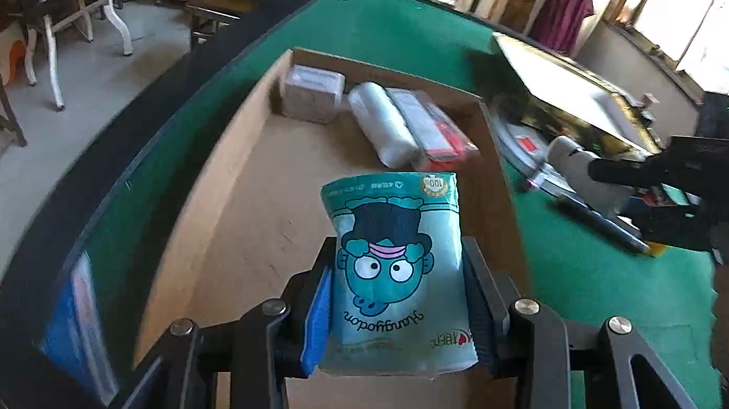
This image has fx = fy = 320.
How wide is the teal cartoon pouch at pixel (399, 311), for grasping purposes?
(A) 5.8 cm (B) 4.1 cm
B

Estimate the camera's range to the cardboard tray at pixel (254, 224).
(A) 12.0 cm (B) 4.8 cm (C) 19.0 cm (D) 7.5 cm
C

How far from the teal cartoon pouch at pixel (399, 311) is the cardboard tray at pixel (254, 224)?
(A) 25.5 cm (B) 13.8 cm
B

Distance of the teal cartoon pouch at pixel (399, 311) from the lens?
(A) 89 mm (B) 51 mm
A

